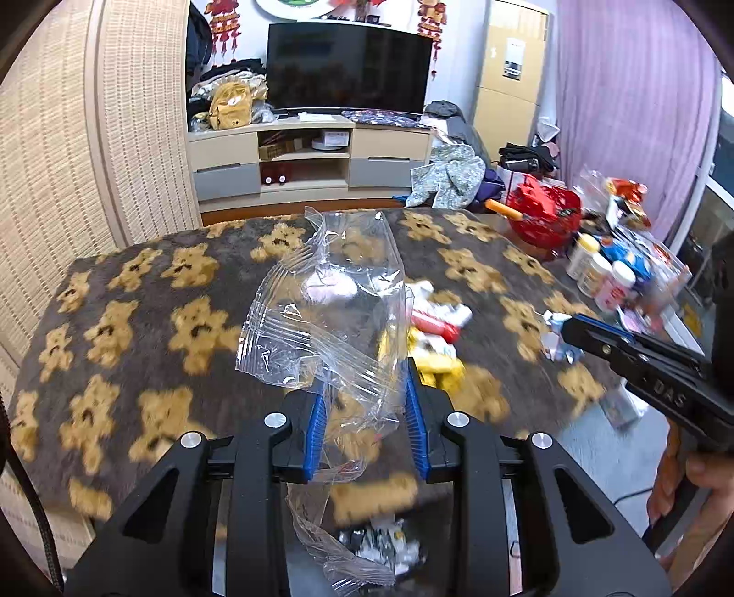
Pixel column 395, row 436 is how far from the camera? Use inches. approx. 10 in
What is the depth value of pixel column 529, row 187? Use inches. approx. 23 in
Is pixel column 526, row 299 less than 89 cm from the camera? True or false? true
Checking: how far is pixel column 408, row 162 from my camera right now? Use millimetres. approx. 1528 mm
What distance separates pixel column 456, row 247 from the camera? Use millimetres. approx. 528 mm
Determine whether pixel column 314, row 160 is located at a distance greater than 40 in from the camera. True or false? true
